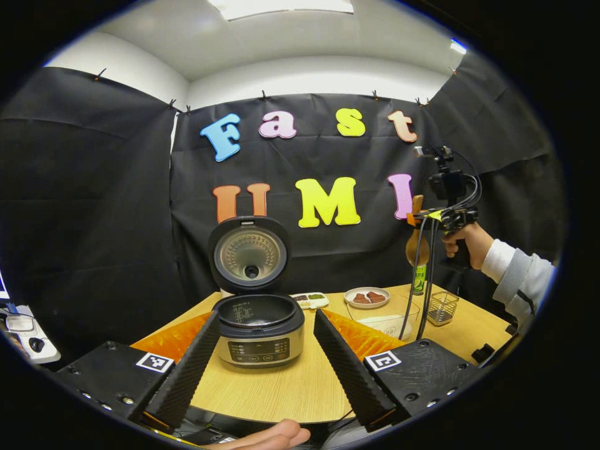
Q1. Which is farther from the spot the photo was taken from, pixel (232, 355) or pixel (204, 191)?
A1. pixel (204, 191)

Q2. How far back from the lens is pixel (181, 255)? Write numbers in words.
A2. ninety-eight centimetres

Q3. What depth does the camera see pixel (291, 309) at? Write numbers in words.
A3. forty-seven centimetres

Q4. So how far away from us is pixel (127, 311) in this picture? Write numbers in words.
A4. sixty centimetres

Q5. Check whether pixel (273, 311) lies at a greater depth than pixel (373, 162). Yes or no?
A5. no

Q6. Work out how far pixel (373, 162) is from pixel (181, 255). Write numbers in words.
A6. one hundred twenty-eight centimetres

